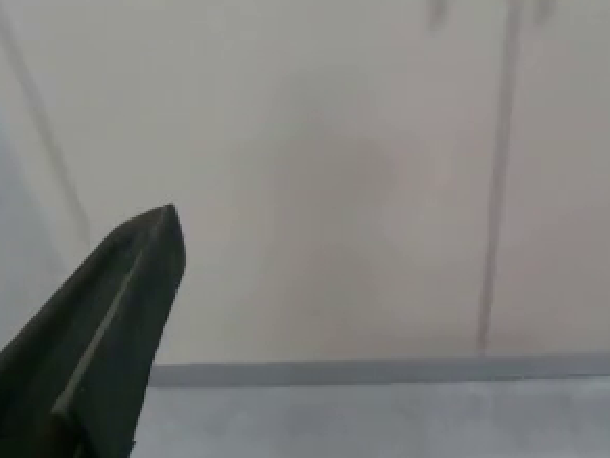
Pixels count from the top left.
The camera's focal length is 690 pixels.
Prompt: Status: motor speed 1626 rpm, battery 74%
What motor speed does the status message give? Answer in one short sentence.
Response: The motor speed is 1626 rpm.

Prompt: How far off is pixel (377, 49) from whoever took this picture?
Response: approximately 52.7 centimeters

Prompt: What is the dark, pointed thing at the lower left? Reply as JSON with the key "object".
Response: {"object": "gripper finger"}

Prompt: Which has the larger depth value, pixel (3, 210) or the spot seen at (506, 103)?
Response: pixel (3, 210)

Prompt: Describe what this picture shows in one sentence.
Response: A dark, pointed gripper finger reaches in from the lower left in front of a blurry, pale surface with faint dark lines and a grey strip running across below it.

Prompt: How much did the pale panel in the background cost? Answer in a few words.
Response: Can't tell from the photo.

